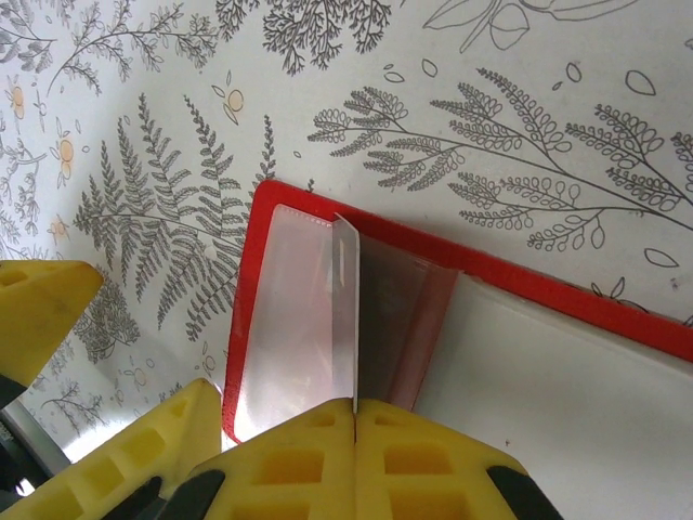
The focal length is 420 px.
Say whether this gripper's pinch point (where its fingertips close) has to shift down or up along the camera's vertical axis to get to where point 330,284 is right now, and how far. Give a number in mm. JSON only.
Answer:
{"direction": "up", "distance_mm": 28}

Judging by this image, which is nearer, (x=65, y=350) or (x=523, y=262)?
(x=523, y=262)

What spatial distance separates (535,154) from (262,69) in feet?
0.301

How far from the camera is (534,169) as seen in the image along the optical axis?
10.0 centimetres

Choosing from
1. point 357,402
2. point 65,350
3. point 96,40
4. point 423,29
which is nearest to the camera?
point 357,402

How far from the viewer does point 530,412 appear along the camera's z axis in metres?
0.109

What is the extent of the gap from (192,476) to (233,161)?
11.5 cm

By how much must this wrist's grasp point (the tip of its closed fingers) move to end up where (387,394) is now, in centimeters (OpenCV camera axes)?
(1.0, 0.5, 3.2)

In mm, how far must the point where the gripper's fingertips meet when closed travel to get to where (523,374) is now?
46

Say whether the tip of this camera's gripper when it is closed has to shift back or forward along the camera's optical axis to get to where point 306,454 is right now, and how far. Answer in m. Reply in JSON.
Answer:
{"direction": "back", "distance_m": 0.022}

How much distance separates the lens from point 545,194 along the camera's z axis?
100mm

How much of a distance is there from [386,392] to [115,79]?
0.175m

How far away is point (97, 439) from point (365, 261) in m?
0.219

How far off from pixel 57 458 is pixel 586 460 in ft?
1.059

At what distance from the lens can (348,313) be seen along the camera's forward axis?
0.420ft

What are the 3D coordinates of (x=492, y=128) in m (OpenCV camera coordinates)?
(0.035, -0.032, 0.104)

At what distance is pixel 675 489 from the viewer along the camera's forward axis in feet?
0.308

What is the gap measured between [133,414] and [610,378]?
21.7 cm

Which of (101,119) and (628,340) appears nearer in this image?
(628,340)

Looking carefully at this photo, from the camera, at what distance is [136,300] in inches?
7.90

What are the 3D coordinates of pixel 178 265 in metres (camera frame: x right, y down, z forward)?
(-0.073, 0.003, 0.180)

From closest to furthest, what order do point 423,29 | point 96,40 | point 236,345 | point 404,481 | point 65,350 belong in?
point 404,481 < point 423,29 < point 236,345 < point 96,40 < point 65,350

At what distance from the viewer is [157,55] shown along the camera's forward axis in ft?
0.549

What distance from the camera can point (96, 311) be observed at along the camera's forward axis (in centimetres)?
22.3

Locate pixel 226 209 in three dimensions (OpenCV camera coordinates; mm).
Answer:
(-46, -19, 159)

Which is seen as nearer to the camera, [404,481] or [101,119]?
[404,481]

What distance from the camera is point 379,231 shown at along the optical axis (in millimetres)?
123
